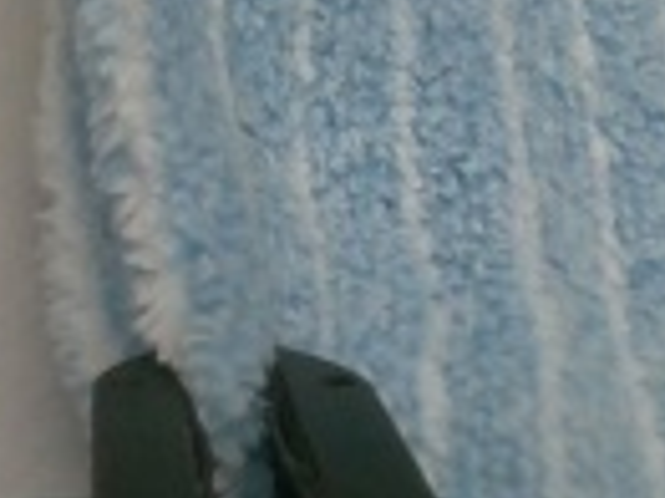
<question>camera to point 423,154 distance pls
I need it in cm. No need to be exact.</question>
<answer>Approximately 14 centimeters.</answer>
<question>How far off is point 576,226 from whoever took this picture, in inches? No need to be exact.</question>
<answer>Depth: 6 inches.</answer>
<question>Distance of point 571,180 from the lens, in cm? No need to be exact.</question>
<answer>It's 15 centimeters away.</answer>
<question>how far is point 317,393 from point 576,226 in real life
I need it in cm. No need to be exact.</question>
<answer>It's about 6 centimeters.</answer>
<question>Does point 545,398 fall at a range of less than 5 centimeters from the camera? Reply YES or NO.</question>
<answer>NO.</answer>
